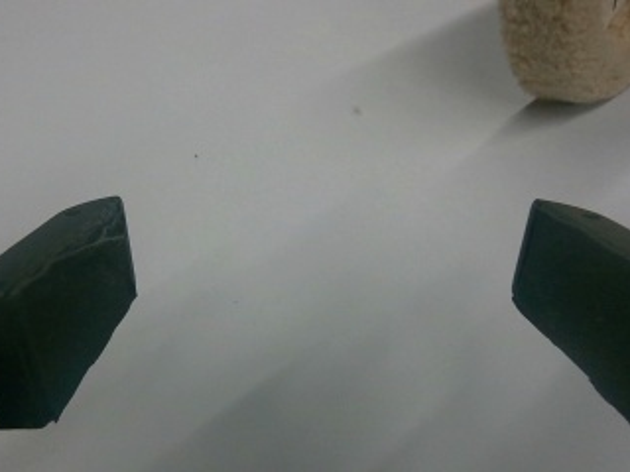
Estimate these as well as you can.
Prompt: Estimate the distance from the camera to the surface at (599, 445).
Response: Its depth is about 0.12 meters.

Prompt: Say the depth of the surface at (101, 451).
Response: The camera is 0.12 meters from the surface at (101, 451).

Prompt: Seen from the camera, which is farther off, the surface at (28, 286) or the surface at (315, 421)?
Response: That would be the surface at (315, 421).

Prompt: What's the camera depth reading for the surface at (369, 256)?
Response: About 0.16 meters.

